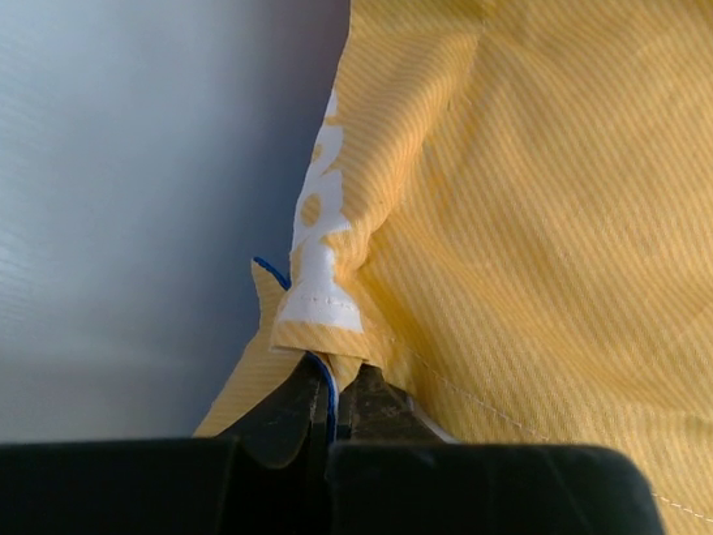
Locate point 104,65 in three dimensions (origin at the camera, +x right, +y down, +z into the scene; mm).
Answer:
(-93, -75, 191)

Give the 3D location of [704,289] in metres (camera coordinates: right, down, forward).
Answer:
(0.117, 0.007, 0.167)

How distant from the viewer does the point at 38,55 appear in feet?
0.58

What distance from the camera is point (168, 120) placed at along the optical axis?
20.6 cm

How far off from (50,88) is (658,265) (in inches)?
8.48

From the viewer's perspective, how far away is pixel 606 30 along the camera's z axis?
174 millimetres

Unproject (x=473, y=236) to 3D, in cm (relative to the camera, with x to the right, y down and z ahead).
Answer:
(3.6, -0.9, 15.7)

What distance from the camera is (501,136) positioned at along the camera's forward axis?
16.3cm

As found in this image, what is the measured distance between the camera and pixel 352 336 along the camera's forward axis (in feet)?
0.39

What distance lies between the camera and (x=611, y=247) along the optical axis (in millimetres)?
162

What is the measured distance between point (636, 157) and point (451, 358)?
9.5 cm

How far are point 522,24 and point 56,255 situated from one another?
0.588 ft

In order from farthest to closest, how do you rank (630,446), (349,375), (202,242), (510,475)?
(202,242) > (630,446) > (349,375) > (510,475)

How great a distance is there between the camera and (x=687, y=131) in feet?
0.57

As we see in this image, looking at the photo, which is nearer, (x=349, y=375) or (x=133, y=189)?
(x=349, y=375)

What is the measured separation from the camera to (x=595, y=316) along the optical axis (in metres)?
0.16

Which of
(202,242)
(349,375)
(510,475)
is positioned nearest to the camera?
(510,475)

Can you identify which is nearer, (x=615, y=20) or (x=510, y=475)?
(x=510, y=475)

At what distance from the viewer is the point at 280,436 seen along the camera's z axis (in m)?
0.07

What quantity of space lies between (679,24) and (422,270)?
13.0cm

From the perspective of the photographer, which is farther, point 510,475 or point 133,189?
point 133,189

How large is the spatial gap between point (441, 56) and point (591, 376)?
0.11m

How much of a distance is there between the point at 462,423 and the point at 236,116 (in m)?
0.16
